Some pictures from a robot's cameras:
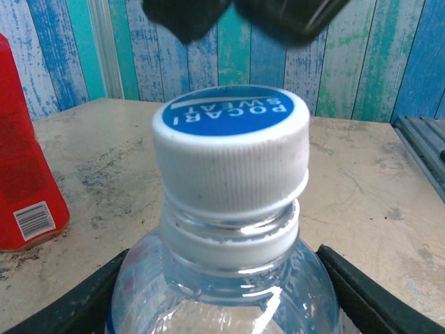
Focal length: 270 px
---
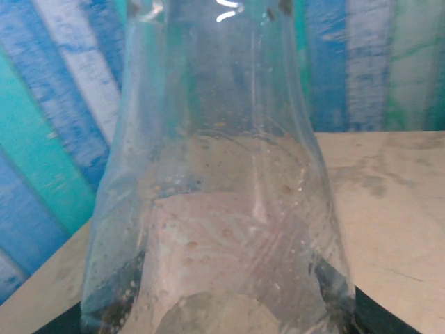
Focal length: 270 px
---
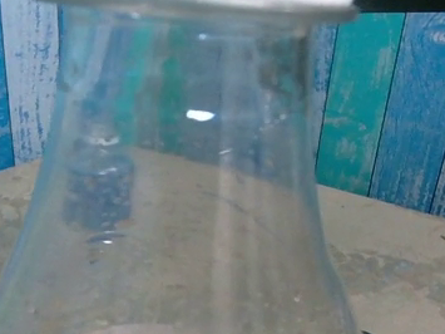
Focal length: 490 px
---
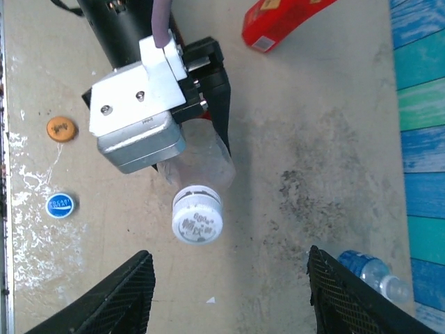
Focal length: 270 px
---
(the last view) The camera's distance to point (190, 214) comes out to 15 centimetres.
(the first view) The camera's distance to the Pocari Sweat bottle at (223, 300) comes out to 7 centimetres.
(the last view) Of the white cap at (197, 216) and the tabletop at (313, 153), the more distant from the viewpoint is the tabletop.
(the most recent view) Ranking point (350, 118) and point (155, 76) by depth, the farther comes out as point (350, 118).
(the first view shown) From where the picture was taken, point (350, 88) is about 60 centimetres away.
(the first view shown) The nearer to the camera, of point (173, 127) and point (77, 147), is point (173, 127).
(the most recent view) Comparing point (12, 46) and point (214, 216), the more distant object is point (12, 46).
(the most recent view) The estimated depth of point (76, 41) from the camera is 34 centimetres.
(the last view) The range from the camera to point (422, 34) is 57 centimetres.
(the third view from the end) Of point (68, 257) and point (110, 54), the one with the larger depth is point (110, 54).
